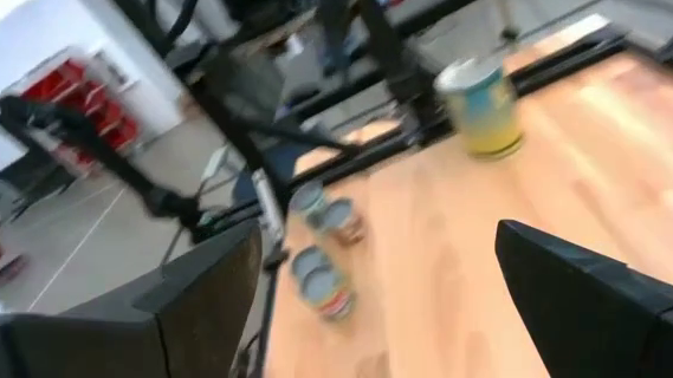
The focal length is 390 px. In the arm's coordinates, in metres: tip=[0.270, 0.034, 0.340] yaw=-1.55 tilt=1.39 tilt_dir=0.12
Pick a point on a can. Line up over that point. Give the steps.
Can: pixel (473, 86)
Spot straight below the gripper: below the picture
Error right in the picture ~ 0.071 m
Error up in the picture ~ 0.274 m
Picture right, in the arm's axes = (cos(yaw), sin(yaw)) = (cos(-1.55), sin(-1.55)) = (0.021, -1.000)
Picture up, in the arm's axes = (-sin(yaw), cos(yaw)) = (1.000, 0.021)
Move = error right * picture right + error up * picture up = 0.071 * (0.021, -1.000) + 0.274 * (1.000, 0.021) = (0.275, -0.065) m
Target = tip + move = (0.270, 0.034) + (0.275, -0.065) = (0.545, -0.031) m
Length of the move = sqrt(0.275**2 + (-0.065)**2) = 0.283 m
Lined up already (within 0.02 m)? 0.283 >= 0.02, so no
